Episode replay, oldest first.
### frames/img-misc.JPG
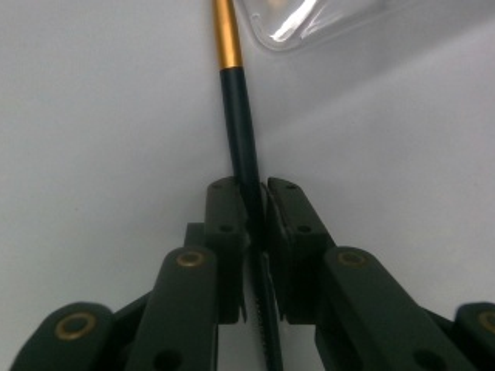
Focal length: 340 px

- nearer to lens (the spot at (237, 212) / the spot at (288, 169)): The spot at (237, 212)
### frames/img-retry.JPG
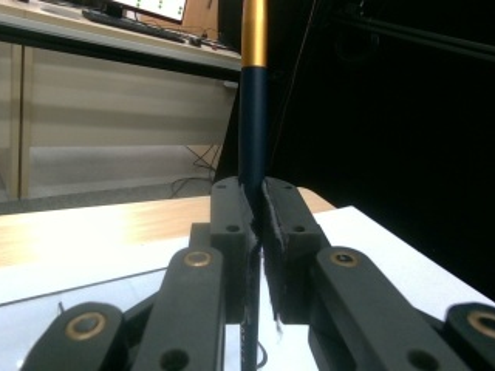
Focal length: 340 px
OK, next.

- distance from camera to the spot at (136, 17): 168.0 centimeters
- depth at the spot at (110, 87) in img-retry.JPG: 135.8 centimeters
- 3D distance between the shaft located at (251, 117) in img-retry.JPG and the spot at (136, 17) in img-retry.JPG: 187.2 centimeters
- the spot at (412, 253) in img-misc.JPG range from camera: 12.2 centimeters
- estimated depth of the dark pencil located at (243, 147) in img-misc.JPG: 10.4 centimeters
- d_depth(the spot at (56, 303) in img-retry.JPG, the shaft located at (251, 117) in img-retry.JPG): 2.8 centimeters
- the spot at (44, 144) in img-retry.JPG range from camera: 129.8 centimeters
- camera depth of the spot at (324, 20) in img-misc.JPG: 10.9 centimeters
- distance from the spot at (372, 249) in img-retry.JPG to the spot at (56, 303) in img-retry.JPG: 43.5 centimeters
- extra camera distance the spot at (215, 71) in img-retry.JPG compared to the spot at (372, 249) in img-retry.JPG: 68.2 centimeters
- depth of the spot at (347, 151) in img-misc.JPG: 11.5 centimeters
